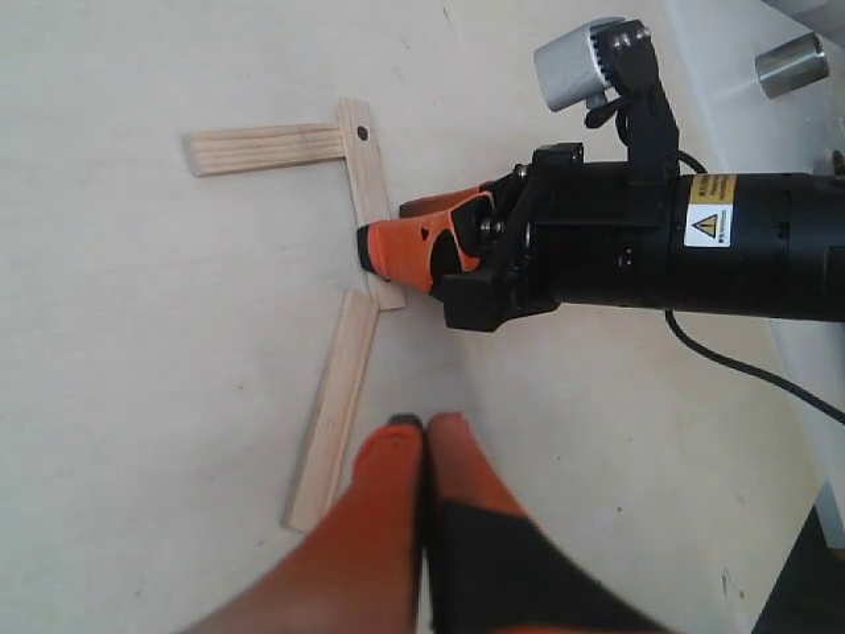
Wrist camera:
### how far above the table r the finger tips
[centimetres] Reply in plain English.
The tool tip's height over the table is 14.8 centimeters.

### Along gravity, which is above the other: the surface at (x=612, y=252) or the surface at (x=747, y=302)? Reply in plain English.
Of the surface at (x=612, y=252) and the surface at (x=747, y=302), the surface at (x=747, y=302) is higher.

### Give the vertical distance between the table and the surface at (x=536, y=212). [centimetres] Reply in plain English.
Measured up from the table, the surface at (x=536, y=212) is at 10.8 centimeters.

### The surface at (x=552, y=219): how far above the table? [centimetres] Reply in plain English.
The surface at (x=552, y=219) is 11.3 centimeters above the table.

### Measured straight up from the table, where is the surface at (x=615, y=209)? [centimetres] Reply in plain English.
Relative to the table, the height of the surface at (x=615, y=209) is 13.4 centimeters.

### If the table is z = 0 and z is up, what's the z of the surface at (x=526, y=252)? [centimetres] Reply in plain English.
The surface at (x=526, y=252) is 10.4 centimeters above the table.

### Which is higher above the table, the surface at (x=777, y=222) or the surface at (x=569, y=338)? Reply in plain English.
The one that's higher is the surface at (x=777, y=222).

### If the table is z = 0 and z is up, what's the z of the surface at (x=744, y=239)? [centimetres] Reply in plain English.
Relative to the table, the height of the surface at (x=744, y=239) is 16.8 centimeters.

